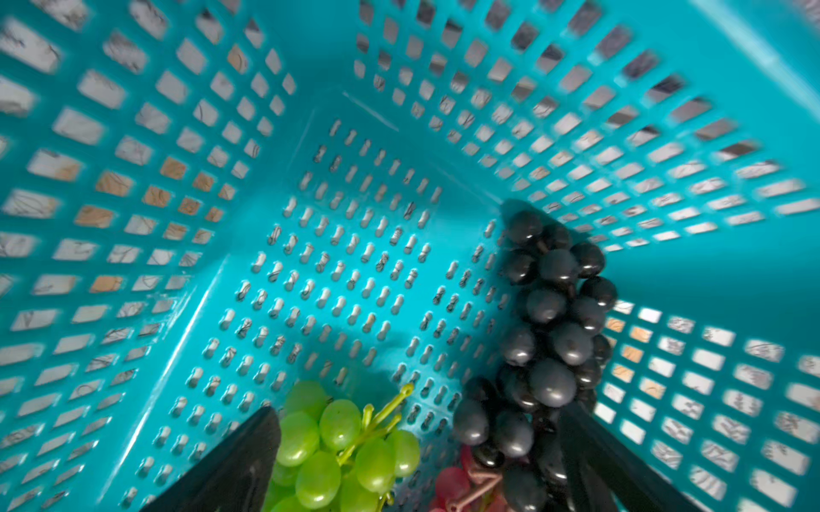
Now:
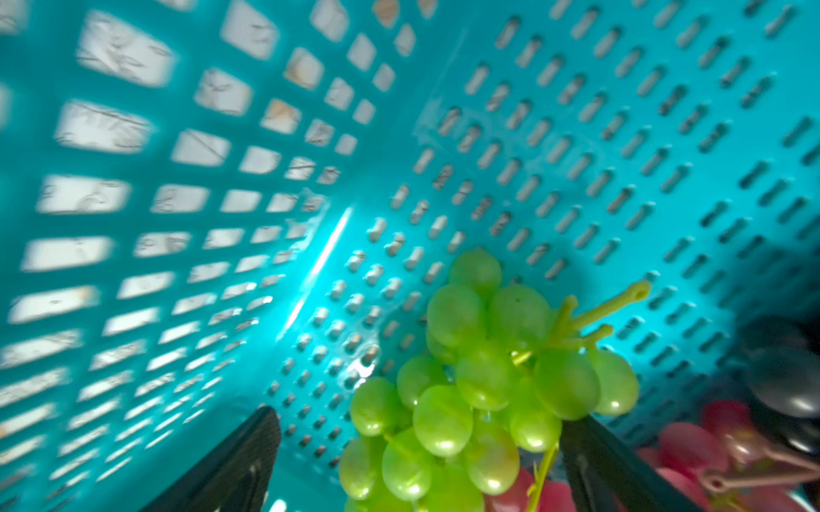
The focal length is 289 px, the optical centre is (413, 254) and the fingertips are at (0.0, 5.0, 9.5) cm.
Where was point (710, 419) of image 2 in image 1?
[461, 459]
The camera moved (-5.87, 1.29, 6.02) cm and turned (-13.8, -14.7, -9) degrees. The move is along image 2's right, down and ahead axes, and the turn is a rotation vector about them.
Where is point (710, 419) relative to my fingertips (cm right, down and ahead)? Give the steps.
Same point in image 1: (461, 459)
Lens distortion: small
With the camera's turn undone = (461, 459) rotated by (13.8, 14.7, 9) degrees = (504, 387)
Parallax in x = 504 - 710 = -206 px
Pixels from centre = 504 - 413 = 91 px
Depth = (focal length × move right - pixels from centre × move ahead) / parallax = (289 × (-5.87) - 91 × 6.02) / (-206) = (-1696.43 - 547.82) / (-206) = -2244.25 / (-206) = 10.9 cm
Right of the camera ≈ 11.3 cm
Down from the camera ≈ 5.9 cm
From the fingertips = (right, down, depth) - fingertips = (11.3, 5.9, 10.9) - (0.0, 5.0, 9.5) = (11.3, 0.9, 1.4) cm
Would the fingertips close on that exact spot? no
